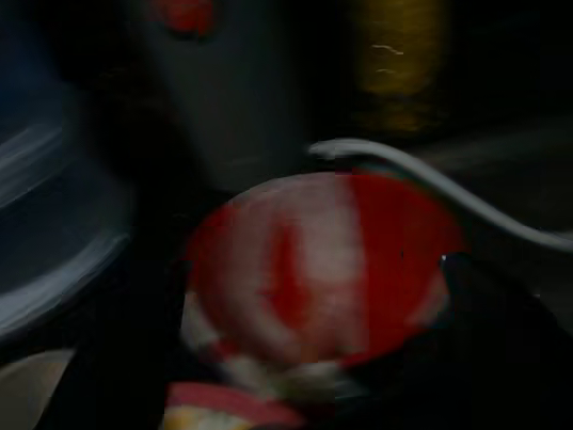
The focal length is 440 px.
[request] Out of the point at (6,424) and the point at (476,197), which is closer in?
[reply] The point at (6,424).
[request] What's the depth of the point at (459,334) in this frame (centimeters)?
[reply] Approximately 9cm.
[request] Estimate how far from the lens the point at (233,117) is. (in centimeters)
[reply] Approximately 32cm.
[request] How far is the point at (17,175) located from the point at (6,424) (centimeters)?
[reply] Approximately 16cm.
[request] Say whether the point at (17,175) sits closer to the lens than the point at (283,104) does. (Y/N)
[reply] Y.
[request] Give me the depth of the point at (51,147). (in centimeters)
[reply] Approximately 29cm.
